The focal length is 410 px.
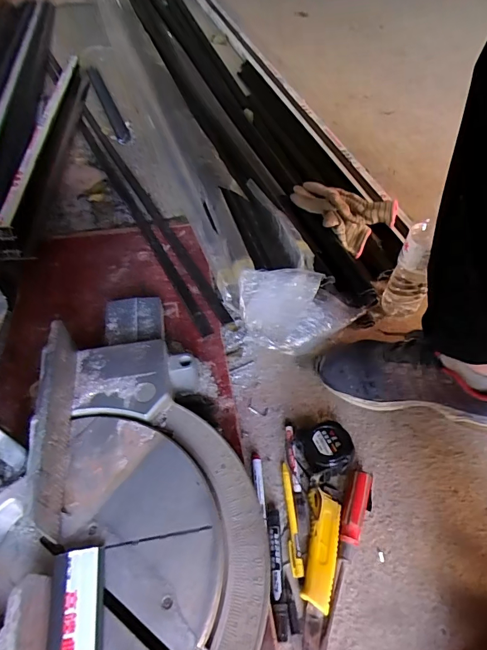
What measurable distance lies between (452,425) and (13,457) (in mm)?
554

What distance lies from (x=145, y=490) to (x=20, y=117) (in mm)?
1243

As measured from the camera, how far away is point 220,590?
0.362m

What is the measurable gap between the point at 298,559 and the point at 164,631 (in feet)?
0.581

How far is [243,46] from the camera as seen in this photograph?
128.6cm

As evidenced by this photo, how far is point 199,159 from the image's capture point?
793 mm

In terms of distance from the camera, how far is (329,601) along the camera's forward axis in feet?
1.414

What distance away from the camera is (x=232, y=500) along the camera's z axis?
1.399 ft

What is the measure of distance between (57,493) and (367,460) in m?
0.379

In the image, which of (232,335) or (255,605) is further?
(232,335)

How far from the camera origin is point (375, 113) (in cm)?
114.7

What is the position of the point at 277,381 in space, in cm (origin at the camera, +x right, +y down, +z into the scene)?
(5.1, 8.6, 61.8)

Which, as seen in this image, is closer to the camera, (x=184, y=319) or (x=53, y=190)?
(x=184, y=319)

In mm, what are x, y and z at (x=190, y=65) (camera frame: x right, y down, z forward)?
(-153, -747, 1172)

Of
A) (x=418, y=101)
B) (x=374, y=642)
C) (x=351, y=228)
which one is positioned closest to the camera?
(x=374, y=642)

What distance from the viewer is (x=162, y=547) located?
0.380 meters

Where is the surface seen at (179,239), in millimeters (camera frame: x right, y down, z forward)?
(-117, -157, 747)

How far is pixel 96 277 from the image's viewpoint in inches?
26.80

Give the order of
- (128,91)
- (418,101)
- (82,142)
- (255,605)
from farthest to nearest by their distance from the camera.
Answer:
(418,101)
(128,91)
(82,142)
(255,605)

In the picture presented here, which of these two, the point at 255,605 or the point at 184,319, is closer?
the point at 255,605

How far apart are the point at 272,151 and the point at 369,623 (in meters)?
0.838

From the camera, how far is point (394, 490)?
52.2 centimetres
